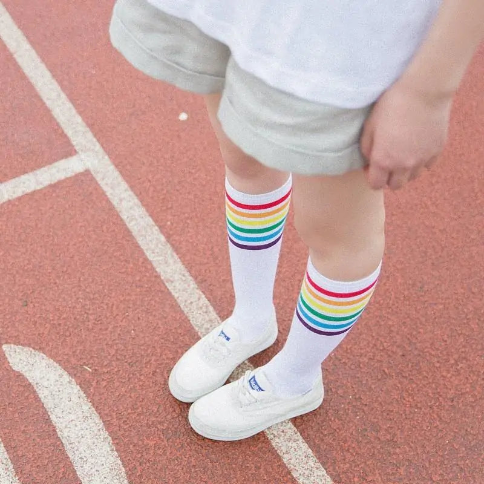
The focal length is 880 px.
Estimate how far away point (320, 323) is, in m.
1.342
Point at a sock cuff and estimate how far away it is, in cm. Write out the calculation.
Location: (342, 284)
Endpoints: (305, 277), (375, 284)
Span in the image = sqrt((375 - 305)^2 + (284 - 277)^2) = 70 px
True span ≈ 10.1 cm
Depth = focal length * true span / span in the image = 880 * 10.1 / 70 = 127.0 cm
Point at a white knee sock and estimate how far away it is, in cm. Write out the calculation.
Location: (254, 255)
Endpoints: (247, 341), (259, 195)
Span in the image = sqrt((259 - 247)^2 + (341 - 195)^2) = 146 px
True span ≈ 24.3 cm
Depth = focal length * true span / span in the image = 880 * 24.3 / 146 = 146.5 cm
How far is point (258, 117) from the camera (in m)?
1.064
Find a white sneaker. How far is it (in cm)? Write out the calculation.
Location: (248, 407)
Endpoints: (188, 419), (323, 392)
Span in the image = sqrt((323 - 188)^2 + (419 - 392)^2) = 138 px
True span ≈ 24.4 cm
Depth = focal length * true span / span in the image = 880 * 24.4 / 138 = 155.6 cm
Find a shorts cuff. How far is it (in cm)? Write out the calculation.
Location: (285, 152)
Endpoints: (219, 120), (360, 168)
Span in the image = sqrt((360 - 219)^2 + (168 - 120)^2) = 149 px
True span ≈ 18.0 cm
Depth = focal length * true span / span in the image = 880 * 18.0 / 149 = 106.3 cm
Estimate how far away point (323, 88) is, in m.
1.015
